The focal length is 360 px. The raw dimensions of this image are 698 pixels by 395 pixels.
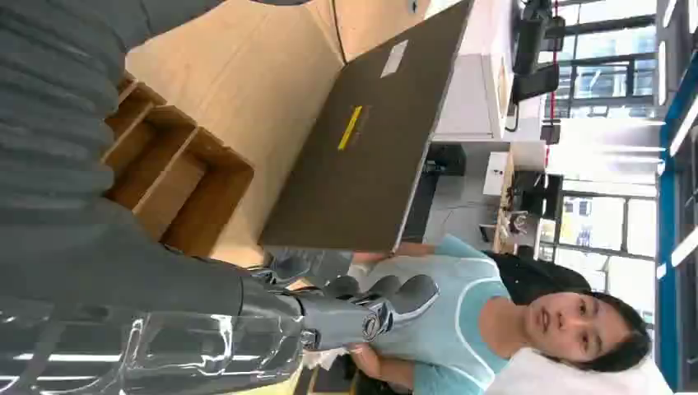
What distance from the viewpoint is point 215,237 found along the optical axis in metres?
0.277

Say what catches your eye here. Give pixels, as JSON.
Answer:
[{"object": "box", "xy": [165, 173]}, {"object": "laptop", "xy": [370, 140]}]

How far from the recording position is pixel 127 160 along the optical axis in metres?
0.278
